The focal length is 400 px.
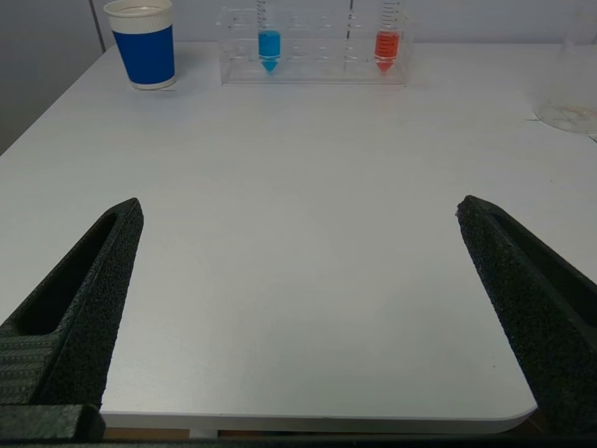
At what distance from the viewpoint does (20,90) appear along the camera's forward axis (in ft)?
2.443

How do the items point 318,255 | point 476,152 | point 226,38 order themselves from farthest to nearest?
point 226,38, point 476,152, point 318,255

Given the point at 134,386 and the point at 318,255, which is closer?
the point at 134,386

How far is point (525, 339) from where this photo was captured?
9.2cm

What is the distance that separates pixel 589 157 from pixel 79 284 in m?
0.461

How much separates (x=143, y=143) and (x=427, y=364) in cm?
32.9

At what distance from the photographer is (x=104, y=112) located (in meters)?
0.452

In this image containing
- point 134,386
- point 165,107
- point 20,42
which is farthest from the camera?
point 20,42

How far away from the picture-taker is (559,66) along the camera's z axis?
0.431 meters

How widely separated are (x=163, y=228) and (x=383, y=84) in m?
0.358

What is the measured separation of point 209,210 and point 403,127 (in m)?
0.235

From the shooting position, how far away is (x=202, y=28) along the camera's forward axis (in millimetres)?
645

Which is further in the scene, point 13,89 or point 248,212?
point 13,89

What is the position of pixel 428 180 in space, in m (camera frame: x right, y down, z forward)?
(0.115, -0.038, 0.364)

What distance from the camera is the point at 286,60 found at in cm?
54.5

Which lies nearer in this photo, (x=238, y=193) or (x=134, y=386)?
(x=134, y=386)

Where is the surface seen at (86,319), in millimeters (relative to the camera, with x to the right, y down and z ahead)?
(-43, 19, 79)

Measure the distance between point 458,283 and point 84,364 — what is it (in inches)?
9.81

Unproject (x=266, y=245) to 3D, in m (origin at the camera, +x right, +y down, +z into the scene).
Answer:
(-0.024, 0.016, 0.298)

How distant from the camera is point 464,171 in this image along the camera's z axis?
0.377 meters

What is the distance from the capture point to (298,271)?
28.0 centimetres

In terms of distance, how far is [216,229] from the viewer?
1.013ft

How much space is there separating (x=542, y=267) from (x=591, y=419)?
1.28 inches
